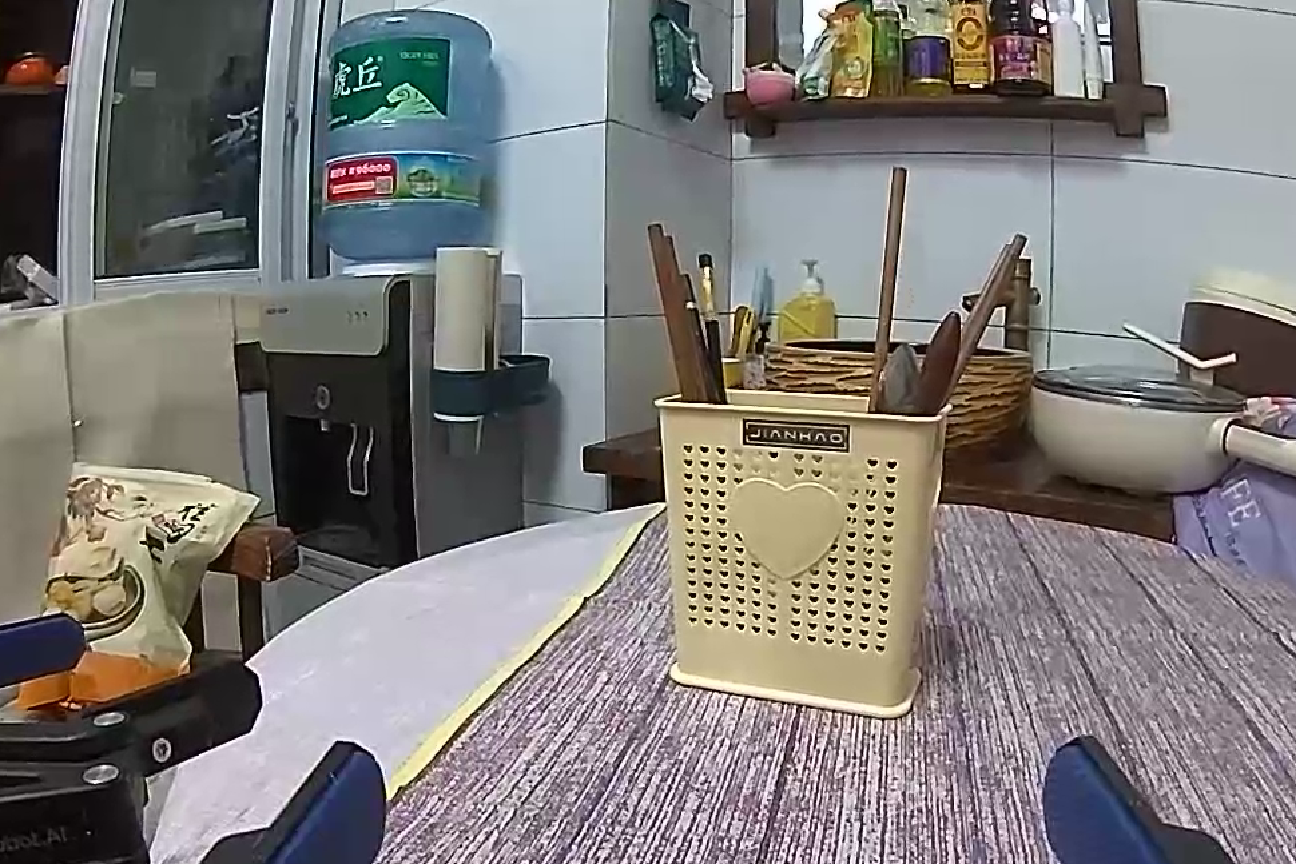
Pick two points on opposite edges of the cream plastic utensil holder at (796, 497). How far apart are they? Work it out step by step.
Actual size: about 13.2 cm
Edge pixels: (670, 541), (928, 561)
Size in pixels = sqrt((928 - 670)^2 + (561 - 541)^2) = 259 px
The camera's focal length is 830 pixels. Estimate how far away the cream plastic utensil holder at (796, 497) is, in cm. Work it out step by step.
Depth = focal length * actual size / size in pixels = 830 * 13.2 / 259 = 42.3 cm
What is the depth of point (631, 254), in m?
1.22
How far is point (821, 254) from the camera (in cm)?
142.2
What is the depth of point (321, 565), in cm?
117.6
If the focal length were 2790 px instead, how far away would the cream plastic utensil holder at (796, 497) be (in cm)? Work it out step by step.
Depth = focal length * actual size / size in pixels = 2790 * 13.2 / 259 = 142.2 cm
